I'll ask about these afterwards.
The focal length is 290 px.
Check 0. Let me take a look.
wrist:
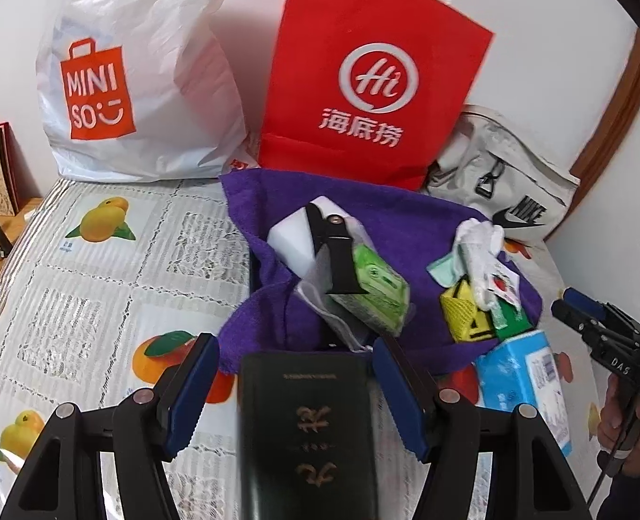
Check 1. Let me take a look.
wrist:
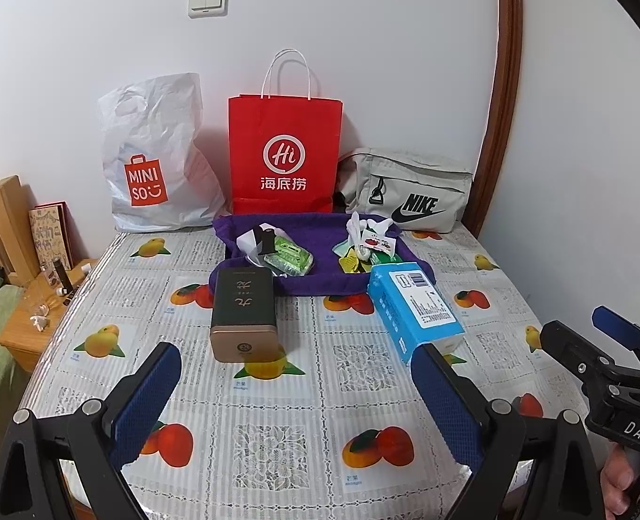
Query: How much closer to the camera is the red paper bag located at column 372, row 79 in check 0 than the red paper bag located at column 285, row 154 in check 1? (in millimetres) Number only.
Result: 301
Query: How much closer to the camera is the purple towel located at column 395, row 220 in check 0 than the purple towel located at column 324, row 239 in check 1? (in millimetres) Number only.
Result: 241
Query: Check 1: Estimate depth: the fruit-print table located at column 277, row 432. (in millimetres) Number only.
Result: 278
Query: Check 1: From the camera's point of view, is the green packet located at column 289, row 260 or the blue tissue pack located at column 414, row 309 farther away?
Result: green packet
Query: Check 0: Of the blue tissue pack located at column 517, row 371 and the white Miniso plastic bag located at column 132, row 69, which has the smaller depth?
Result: white Miniso plastic bag
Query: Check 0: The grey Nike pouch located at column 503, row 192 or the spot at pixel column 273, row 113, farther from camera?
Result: grey Nike pouch located at column 503, row 192
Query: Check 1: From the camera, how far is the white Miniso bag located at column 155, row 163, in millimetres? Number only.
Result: 445
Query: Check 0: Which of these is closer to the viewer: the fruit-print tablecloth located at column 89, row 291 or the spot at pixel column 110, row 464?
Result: spot at pixel column 110, row 464
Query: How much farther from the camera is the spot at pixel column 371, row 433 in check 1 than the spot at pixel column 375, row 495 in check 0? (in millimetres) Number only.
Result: 166
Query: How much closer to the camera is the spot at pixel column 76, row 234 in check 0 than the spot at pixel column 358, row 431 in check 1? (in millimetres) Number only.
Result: 69
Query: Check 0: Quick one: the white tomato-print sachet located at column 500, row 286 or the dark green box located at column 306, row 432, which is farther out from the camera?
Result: white tomato-print sachet
